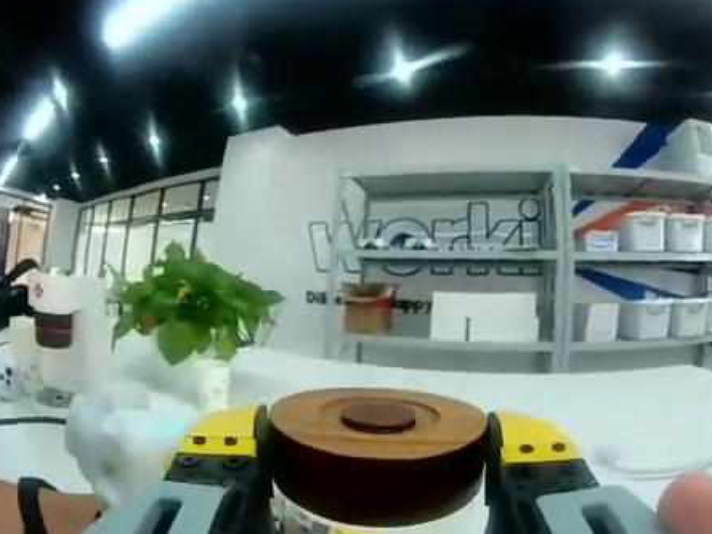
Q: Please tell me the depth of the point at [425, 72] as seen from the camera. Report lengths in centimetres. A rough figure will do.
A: ~257 cm
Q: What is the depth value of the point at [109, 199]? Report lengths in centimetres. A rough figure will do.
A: ~506 cm
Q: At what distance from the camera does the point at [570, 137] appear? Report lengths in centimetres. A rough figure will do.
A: ~243 cm
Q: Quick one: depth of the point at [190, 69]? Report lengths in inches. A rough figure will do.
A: ~97 in
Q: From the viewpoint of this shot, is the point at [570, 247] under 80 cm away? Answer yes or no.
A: No
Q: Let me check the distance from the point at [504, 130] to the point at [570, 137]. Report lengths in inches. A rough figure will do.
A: ~25 in
